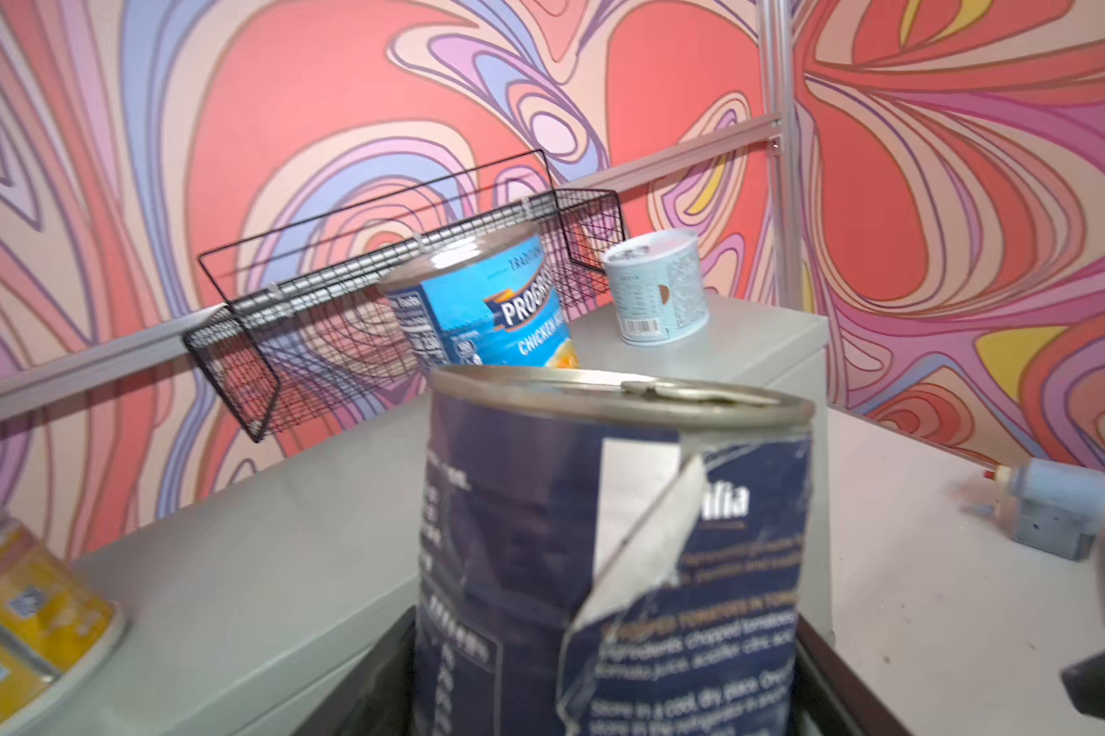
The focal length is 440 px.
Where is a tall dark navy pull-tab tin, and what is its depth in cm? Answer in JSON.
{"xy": [608, 573], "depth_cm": 5.5}
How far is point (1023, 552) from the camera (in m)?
0.485
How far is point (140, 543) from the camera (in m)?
0.299
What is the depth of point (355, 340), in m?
0.527
